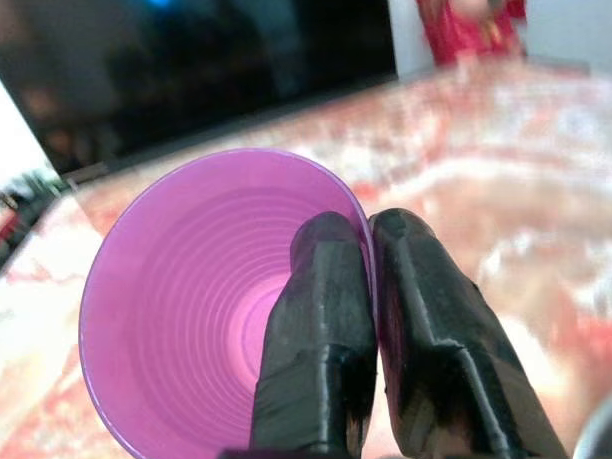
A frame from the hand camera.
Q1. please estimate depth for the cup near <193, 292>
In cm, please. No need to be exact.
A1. ~13 centimetres

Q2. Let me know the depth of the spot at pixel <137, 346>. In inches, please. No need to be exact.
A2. ~4 inches

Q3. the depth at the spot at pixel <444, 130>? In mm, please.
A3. ~551 millimetres

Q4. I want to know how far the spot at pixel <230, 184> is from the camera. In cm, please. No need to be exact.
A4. ~11 centimetres

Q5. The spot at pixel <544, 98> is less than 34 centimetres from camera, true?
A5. no

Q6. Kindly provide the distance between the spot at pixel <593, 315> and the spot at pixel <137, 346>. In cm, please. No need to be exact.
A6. ~27 centimetres

